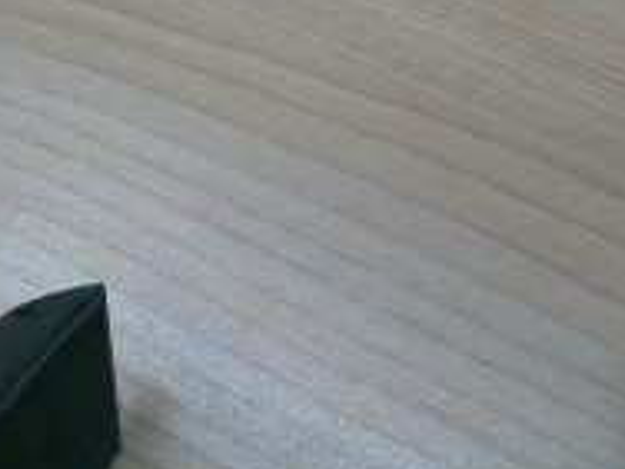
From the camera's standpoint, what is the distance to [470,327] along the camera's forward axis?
109 millimetres

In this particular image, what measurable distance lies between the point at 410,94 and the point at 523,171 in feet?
0.082

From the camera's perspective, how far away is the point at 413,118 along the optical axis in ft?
0.424

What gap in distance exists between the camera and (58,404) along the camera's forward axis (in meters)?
0.074

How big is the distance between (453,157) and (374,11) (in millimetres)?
37

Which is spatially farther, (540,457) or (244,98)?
(244,98)

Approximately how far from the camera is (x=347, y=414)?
0.103m

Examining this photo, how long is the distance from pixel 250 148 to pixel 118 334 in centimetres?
3.9

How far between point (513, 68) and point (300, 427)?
0.251 feet

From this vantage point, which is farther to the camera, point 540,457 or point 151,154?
point 151,154

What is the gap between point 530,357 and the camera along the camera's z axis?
106 mm

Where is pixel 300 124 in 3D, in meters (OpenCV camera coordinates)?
(-0.002, -0.019, 0.130)

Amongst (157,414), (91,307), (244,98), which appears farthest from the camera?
(244,98)

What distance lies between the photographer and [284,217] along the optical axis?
0.394 ft

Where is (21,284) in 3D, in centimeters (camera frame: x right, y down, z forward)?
(-4.6, 0.8, 11.7)

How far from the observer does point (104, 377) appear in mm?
86

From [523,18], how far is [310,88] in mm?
44

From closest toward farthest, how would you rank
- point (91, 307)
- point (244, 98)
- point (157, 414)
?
1. point (91, 307)
2. point (157, 414)
3. point (244, 98)

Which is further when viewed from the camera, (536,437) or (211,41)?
(211,41)

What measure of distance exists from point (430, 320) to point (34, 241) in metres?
0.065

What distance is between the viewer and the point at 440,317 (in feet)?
0.360

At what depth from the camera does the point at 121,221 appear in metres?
0.122

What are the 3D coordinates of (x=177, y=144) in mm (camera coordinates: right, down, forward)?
(-23, -16, 129)
